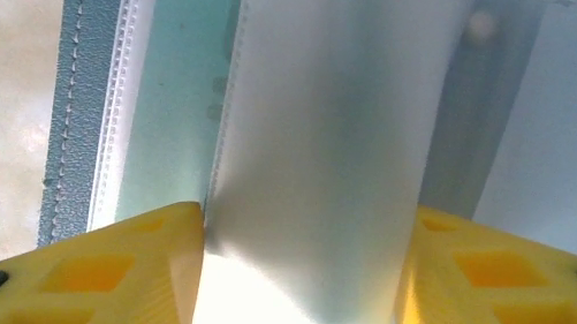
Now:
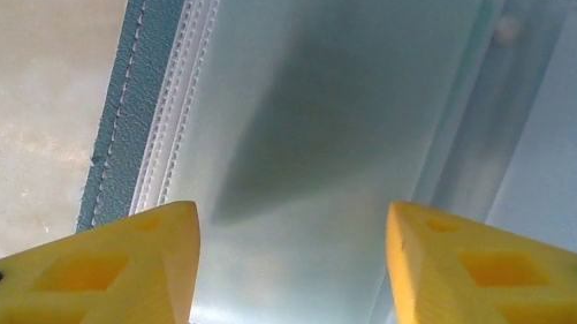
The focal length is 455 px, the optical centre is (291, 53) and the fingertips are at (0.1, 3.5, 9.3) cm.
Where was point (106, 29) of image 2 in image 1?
[48, 49]
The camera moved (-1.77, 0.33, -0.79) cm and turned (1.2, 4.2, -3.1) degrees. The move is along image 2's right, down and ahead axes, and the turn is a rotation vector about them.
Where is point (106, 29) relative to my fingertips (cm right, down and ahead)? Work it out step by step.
Match in image 1: (48, 49)
Lens distortion: small
Without the rotation = (48, 49) rotated by (-1.2, -4.2, 3.1) degrees = (4, 44)
Disparity in x = 4 - 106 = -102 px
Pixels from centre = 4 - 291 = -287 px
Depth = (focal length × move right - pixels from centre × move ahead) / disparity = (455 × (-1.77) - (-287) × (-0.79)) / (-102) = (-805.35 - 226.73) / (-102) = -1032.08 / (-102) = 10.1 cm
Right of the camera = (x - centre x) × depth / focal length = (106 - 291) × 10.1 / 455 = -4.1 cm
Down from the camera = (y - centre y) × depth / focal length = (29 - 53) × 10.1 / 455 = -0.5 cm
From the fingertips = (right, down, depth) - fingertips = (-4.1, -0.5, 10.1) - (0.1, 3.5, 9.3) = (-4.2, -4.0, 0.8) cm
Between the fingers? no
